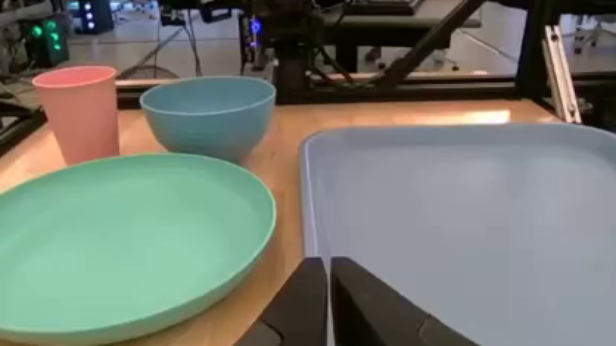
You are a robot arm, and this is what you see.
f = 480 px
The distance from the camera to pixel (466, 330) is 0.315 m.
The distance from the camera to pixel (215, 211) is 0.431 m.
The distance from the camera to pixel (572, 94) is 0.704 m.
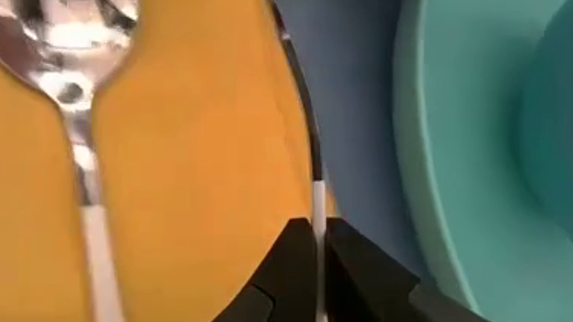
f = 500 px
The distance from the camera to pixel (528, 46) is 0.236 m.
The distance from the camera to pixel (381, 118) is 0.190 m.
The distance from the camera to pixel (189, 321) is 0.141 m.
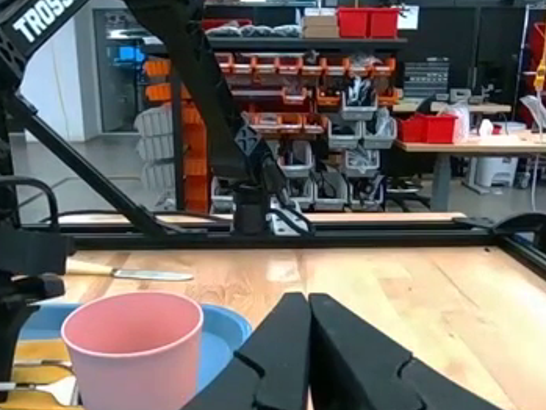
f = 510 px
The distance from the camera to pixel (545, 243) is 0.713 m.
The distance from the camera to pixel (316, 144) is 2.196 m.
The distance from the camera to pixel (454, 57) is 3.690 m.
